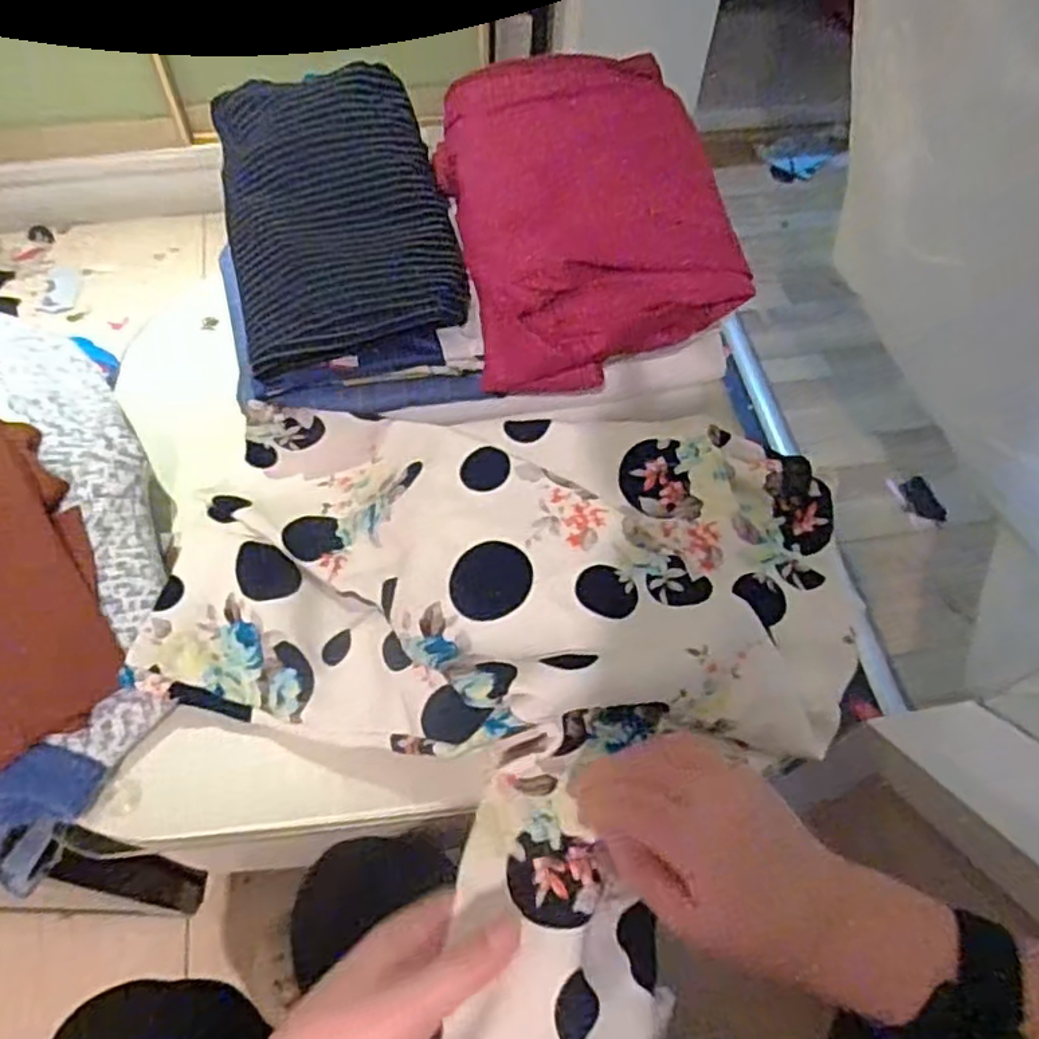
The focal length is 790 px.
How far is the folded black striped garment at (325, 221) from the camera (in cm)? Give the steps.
Edge pixels: (258, 80), (329, 362)
Real size ≈ 21.6 cm
Size in pixels = √((329 − 258)² + (362 − 80)²) = 291 px
Depth = focal length × real size ÷ size in pixels = 790 × 21.6 ÷ 291 = 58.6 cm
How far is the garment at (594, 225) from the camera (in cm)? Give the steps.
Edge pixels: (519, 59), (594, 389)
Real size ≈ 24.9 cm
Size in pixels = √((594 − 519)² + (389 − 59)²) = 338 px
Depth = focal length × real size ÷ size in pixels = 790 × 24.9 ÷ 338 = 58.2 cm
